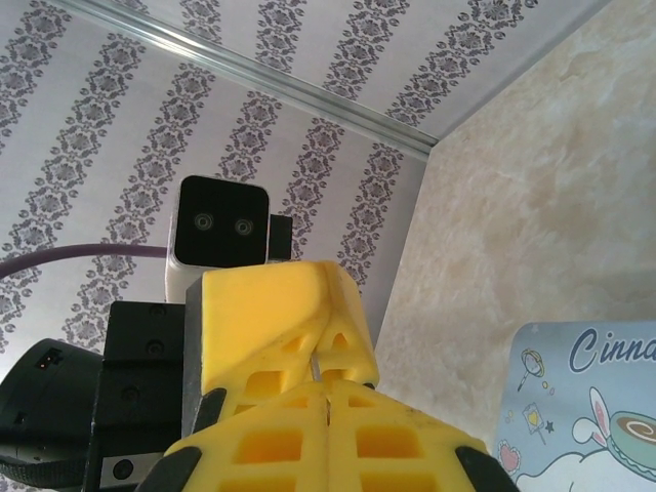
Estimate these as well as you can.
<question>How far off is the surface at (60, 206) from whoever took this picture? Reply in plain English.</question>
<answer>The surface at (60, 206) sits about 68.4 centimetres away.</answer>
<question>How far off is the surface at (557, 245) from whoever took this picture? Reply in plain English.</question>
<answer>The surface at (557, 245) sits about 35.9 centimetres away.</answer>
<question>How far off is the surface at (135, 387) from whoever took this picture? Reply in plain English.</question>
<answer>The surface at (135, 387) sits about 14.3 centimetres away.</answer>
<question>How far off is the surface at (540, 405) from whoever took this picture? Reply in plain English.</question>
<answer>The surface at (540, 405) sits about 21.8 centimetres away.</answer>
<question>How far off is the surface at (218, 52) from whoever took this picture? Reply in plain English.</question>
<answer>The surface at (218, 52) sits about 76.2 centimetres away.</answer>
<question>How far off is the surface at (585, 142) from whoever took this picture? Reply in plain English.</question>
<answer>The surface at (585, 142) sits about 36.8 centimetres away.</answer>
